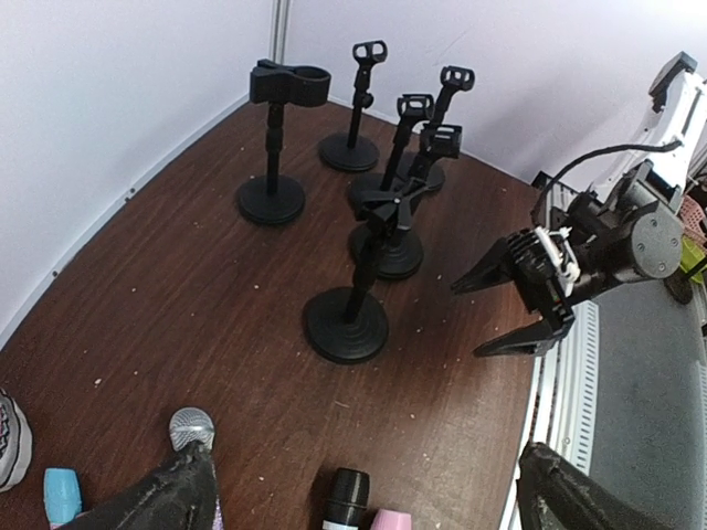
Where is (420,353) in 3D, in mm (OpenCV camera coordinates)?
(76, 103, 486)

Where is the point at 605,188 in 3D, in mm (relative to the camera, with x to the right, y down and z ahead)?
(404, -147, 518)

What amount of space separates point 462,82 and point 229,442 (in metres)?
0.590

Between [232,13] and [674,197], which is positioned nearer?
[674,197]

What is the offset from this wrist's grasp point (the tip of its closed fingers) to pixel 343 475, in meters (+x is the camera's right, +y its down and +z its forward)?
(-0.022, 0.153, 0.256)

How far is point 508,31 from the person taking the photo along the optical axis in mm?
595

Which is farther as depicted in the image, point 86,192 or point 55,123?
point 86,192

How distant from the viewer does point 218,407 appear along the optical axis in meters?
0.395

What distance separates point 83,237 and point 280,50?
634 mm

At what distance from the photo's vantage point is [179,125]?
0.623 meters

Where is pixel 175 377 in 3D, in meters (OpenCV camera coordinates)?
(-0.228, 0.122, 0.403)

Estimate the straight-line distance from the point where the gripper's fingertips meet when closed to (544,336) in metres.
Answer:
0.264

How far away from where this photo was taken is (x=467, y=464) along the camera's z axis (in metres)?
0.409

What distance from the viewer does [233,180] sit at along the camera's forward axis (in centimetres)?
60.3

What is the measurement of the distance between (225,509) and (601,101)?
0.944 m

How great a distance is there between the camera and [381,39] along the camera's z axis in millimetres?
709

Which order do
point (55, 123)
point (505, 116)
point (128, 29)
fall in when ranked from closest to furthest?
point (55, 123) < point (128, 29) < point (505, 116)

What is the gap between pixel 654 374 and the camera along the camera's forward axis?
0.535 meters

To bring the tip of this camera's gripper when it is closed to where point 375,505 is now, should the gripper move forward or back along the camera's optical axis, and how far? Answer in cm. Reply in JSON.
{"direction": "forward", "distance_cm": 27.2}

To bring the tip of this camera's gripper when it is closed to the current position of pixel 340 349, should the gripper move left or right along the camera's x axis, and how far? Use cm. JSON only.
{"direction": "left", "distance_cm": 2.8}

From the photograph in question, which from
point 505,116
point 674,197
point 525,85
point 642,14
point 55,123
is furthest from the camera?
point 505,116

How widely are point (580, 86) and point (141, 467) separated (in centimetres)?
97.3

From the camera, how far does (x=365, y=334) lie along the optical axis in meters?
0.469

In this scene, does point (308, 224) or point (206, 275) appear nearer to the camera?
point (206, 275)

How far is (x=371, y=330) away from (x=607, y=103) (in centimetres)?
67.9

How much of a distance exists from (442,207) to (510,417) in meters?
0.383

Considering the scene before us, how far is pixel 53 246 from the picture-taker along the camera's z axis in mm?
438
